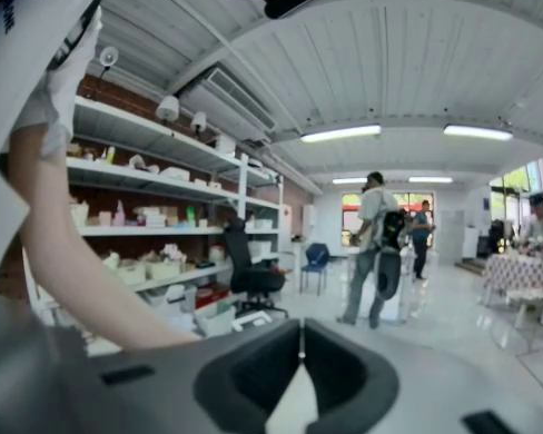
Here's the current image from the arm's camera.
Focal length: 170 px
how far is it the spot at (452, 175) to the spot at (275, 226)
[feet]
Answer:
Approx. 16.5 feet.
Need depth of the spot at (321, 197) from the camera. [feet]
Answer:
Approx. 19.9 feet.
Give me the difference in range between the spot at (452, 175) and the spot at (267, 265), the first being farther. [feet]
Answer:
Approx. 2.9 feet.
